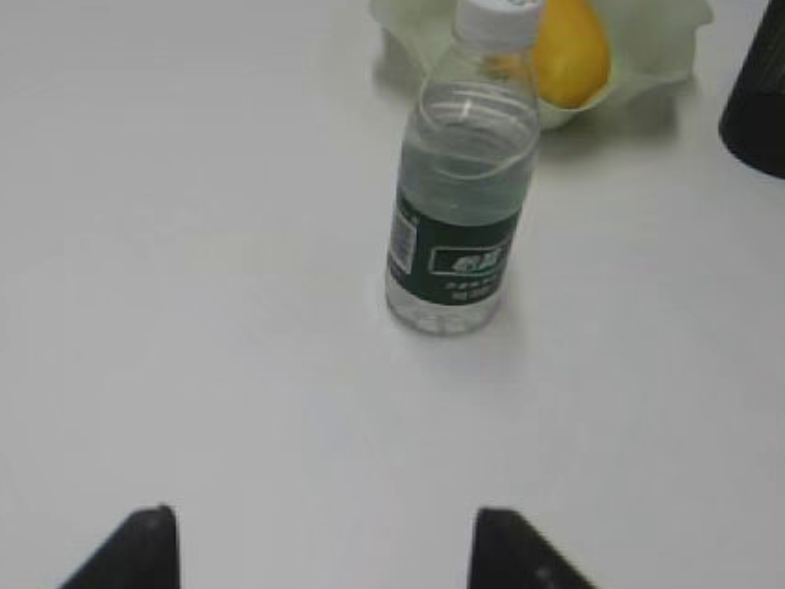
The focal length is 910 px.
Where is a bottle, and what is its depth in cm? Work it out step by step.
Location: (473, 132)
Edges: (404, 137), (532, 166)
Size in the image = sqrt((532 - 404)**2 + (166 - 137)**2) = 131 px
True size ~ 5.6 cm
Depth = focal length * true size / size in the image = 910 * 5.6 / 131 = 38.9 cm
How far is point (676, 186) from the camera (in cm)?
53.4
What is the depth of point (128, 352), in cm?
44.3
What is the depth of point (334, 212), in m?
0.513
